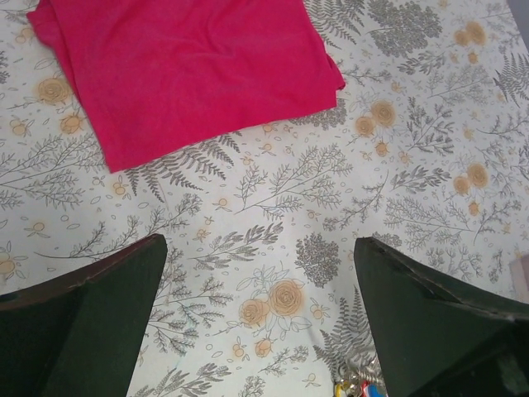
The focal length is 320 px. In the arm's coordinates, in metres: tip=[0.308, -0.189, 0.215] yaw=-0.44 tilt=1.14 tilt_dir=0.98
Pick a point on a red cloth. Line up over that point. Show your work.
Red cloth: pixel (168, 74)
Going straight down, the gripper lands at: (198, 264)
Gap right in the picture ≈ -0.047 m
Gap up in the picture ≈ 0.199 m
Picture right, in the arm's axes = (cos(yaw), sin(yaw)) = (cos(-0.44), sin(-0.44)) = (0.905, -0.426)
Picture up, in the arm's axes = (-sin(yaw), cos(yaw)) = (0.426, 0.905)
Move = gap right * picture right + gap up * picture up = -0.047 * (0.905, -0.426) + 0.199 * (0.426, 0.905) = (0.042, 0.200) m
Target = tip + move = (0.308, -0.189) + (0.042, 0.200) = (0.350, 0.011) m
Distance to move = sqrt(0.042^2 + 0.200^2) = 0.204 m
Lined up already (within 0.02 m)? 0.204 >= 0.02, so no
